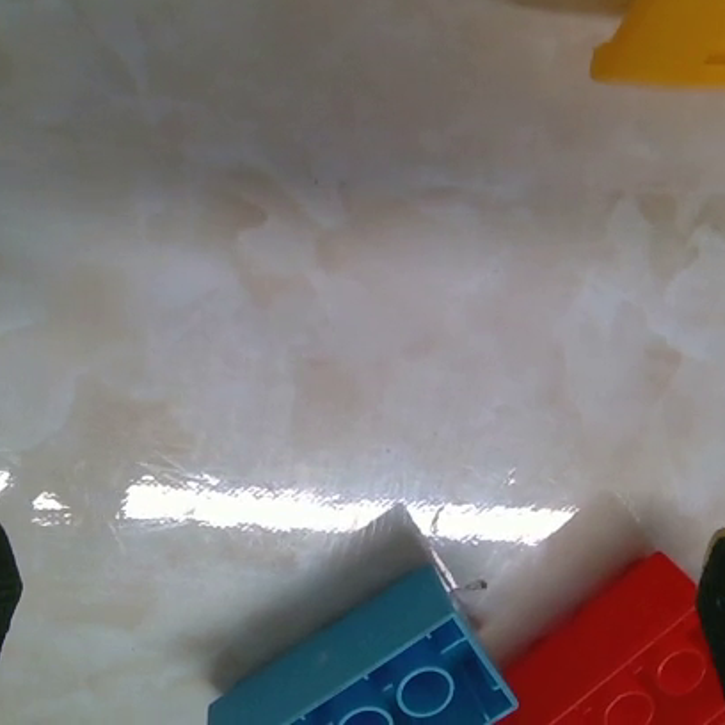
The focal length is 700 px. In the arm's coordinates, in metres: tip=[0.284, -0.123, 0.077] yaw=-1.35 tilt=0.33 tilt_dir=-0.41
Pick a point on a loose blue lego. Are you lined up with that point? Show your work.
Loose blue lego: at (370, 681)
Going straight down, the gripper lands at: (295, 401)
Gap right in the picture ≈ 0.014 m
Gap up in the picture ≈ -0.060 m
Picture right, in the arm's axes = (cos(yaw), sin(yaw)) = (cos(-1.35), sin(-1.35)) = (0.219, -0.976)
Picture up, in the arm's axes = (-sin(yaw), cos(yaw)) = (0.976, 0.219)
Move = gap right · picture right + gap up · picture up = 0.014 · (0.219, -0.976) + (-0.060) · (0.976, 0.219) = (-0.055, -0.027) m
Goal = tip + move = (0.284, -0.123) + (-0.055, -0.027) = (0.229, -0.150) m
Distance to move = √((-0.055)² + (-0.027)²) = 0.061 m
Lined up (within 0.02 m)? 0.061 ≥ 0.02, so no
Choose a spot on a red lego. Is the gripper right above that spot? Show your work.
Red lego: at (610, 674)
Going straight down, the gripper lands at: (295, 401)
Gap right in the picture ≈ 0.070 m
Gap up in the picture ≈ -0.062 m
Picture right, in the arm's axes = (cos(yaw), sin(yaw)) = (cos(-1.35), sin(-1.35)) = (0.219, -0.976)
Picture up, in the arm's axes = (-sin(yaw), cos(yaw)) = (0.976, 0.219)
Move = gap right · picture right + gap up · picture up = 0.070 · (0.219, -0.976) + (-0.062) · (0.976, 0.219) = (-0.045, -0.082) m
Goal = tip + move = (0.284, -0.123) + (-0.045, -0.082) = (0.239, -0.205) m
Distance to move = √((-0.045)² + (-0.082)²) = 0.094 m
Lined up (within 0.02 m)? 0.094 ≥ 0.02, so no
